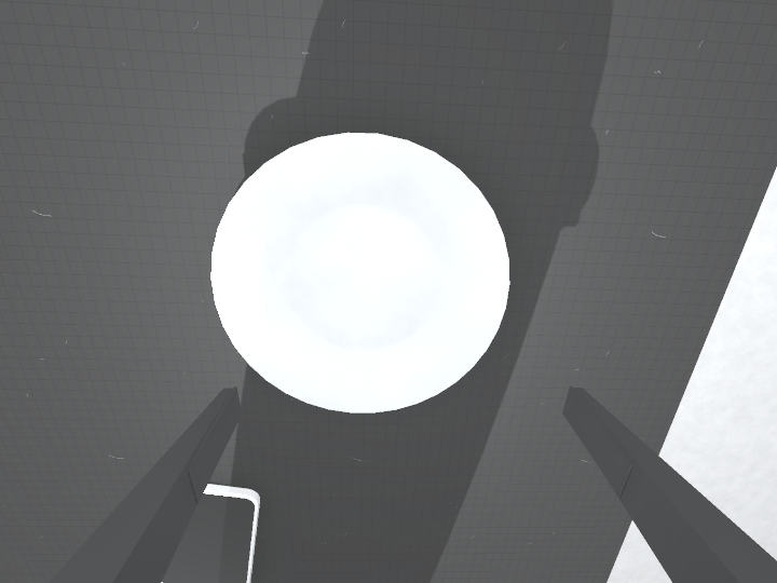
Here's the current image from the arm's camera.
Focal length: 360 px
[request] Is the plate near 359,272 within 0.05 meters of the gripper's line of approach?
(1) Yes
(2) No
[reply] (1)
[request] how much further forward from the jaw tips to the phone
(1) 0.18 meters
(2) 0.09 meters
[reply] (2)
[request] Which way is the phone from the gripper, left or right?
(1) right
(2) left
[reply] (2)
[request] How far left or right of the fingertips is point 533,415?
(1) 0.10 meters to the left
(2) 0.10 meters to the right
[reply] (2)
[request] You're looking through the wrist camera. How would you move to aim straight at point 276,84?
(1) 0.06 meters to the left and 0.10 meters down
(2) 0.06 meters to the left and 0.10 meters up
(3) 0.06 meters to the right and 0.10 meters down
(4) 0.06 meters to the right and 0.10 meters up
[reply] (2)
[request] Lateral offset direction of point 166,353 relative to the TCP: left or right?
(1) right
(2) left
[reply] (2)
